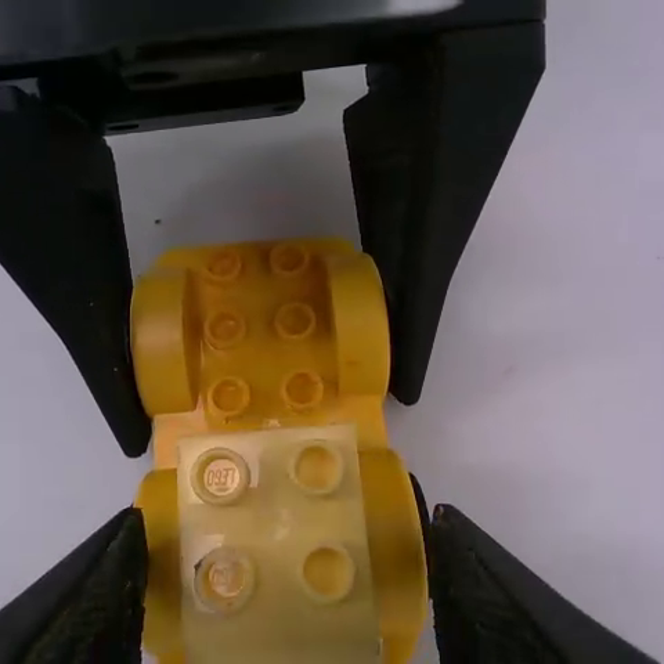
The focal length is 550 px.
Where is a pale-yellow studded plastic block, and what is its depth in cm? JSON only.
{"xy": [277, 584], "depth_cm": 8.9}
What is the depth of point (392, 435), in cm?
13.6
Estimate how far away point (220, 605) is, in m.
0.09
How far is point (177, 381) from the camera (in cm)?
11.3
